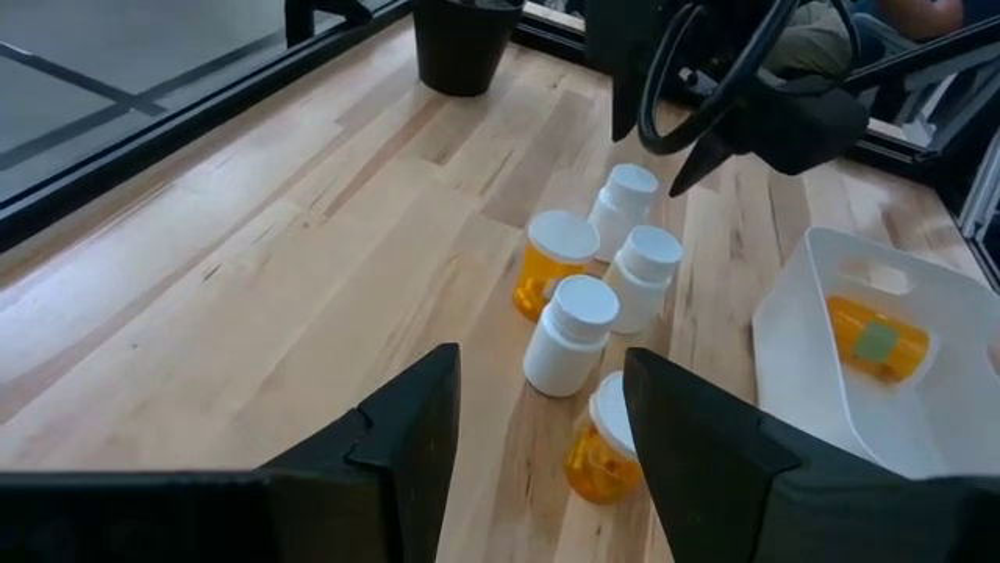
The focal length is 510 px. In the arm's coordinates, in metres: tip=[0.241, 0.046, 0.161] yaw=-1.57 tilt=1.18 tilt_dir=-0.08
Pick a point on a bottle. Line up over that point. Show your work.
Bottle: pixel (571, 335)
Spot straight below the gripper: below the image
Error right in the image: about 0.047 m
Error up in the image: about 0.116 m
Image right, in the arm's axes = (cos(yaw), sin(yaw)) = (cos(-1.57), sin(-1.57)) = (0.001, -1.000)
Image up, in the arm's axes = (-sin(yaw), cos(yaw)) = (1.000, 0.001)
Move = error right * image right + error up * image up = 0.047 * (0.001, -1.000) + 0.116 * (1.000, 0.001) = (0.116, -0.047) m
New position = tip + move = (0.241, 0.046) + (0.116, -0.047) = (0.357, -0.001) m
Length of the move = sqrt(0.116^2 + (-0.047)^2) = 0.125 m
Already lined up (within 0.02 m)? 0.125 >= 0.02, so no
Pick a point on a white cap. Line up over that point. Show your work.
White cap: pixel (564, 236)
Spot straight below the gripper: below the image
Error right in the image: about 0.046 m
Error up in the image: about 0.187 m
Image right, in the arm's axes = (cos(yaw), sin(yaw)) = (cos(-1.57), sin(-1.57)) = (0.001, -1.000)
Image up, in the arm's axes = (-sin(yaw), cos(yaw)) = (1.000, 0.001)
Move = error right * image right + error up * image up = 0.046 * (0.001, -1.000) + 0.187 * (1.000, 0.001) = (0.187, -0.046) m
New position = tip + move = (0.241, 0.046) + (0.187, -0.046) = (0.428, 0.000) m
Length of the move = sqrt(0.187^2 + (-0.046)^2) = 0.193 m
Already lined up (within 0.02 m)? 0.193 >= 0.02, so no
